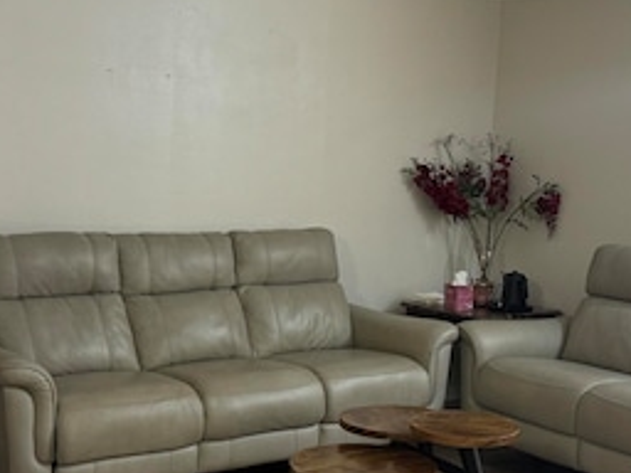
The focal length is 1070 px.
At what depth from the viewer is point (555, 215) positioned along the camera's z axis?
19.5 ft

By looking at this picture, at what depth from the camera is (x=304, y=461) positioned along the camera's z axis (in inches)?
143

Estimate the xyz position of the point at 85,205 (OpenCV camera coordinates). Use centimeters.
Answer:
(-105, -14, 491)

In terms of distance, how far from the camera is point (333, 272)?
17.8ft

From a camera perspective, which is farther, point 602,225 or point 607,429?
point 602,225

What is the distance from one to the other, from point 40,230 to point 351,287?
1807 mm

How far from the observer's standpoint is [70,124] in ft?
15.8

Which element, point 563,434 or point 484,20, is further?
point 484,20

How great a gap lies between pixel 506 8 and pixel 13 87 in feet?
9.80

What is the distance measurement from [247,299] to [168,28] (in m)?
1.33

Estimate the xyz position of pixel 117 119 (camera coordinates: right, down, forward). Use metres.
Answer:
(-0.91, -0.54, 4.96)

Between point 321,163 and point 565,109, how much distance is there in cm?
140

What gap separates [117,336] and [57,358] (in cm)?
30

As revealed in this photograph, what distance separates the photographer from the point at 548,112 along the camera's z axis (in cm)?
599

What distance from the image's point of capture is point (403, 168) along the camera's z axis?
600 centimetres

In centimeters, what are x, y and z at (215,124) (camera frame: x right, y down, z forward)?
(-49, -55, 527)

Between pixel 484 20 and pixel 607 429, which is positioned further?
pixel 484 20

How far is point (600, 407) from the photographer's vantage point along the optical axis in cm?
435

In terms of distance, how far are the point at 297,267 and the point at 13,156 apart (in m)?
1.45

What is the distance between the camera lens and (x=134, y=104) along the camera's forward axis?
5005mm

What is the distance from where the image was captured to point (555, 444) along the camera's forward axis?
4.56 m
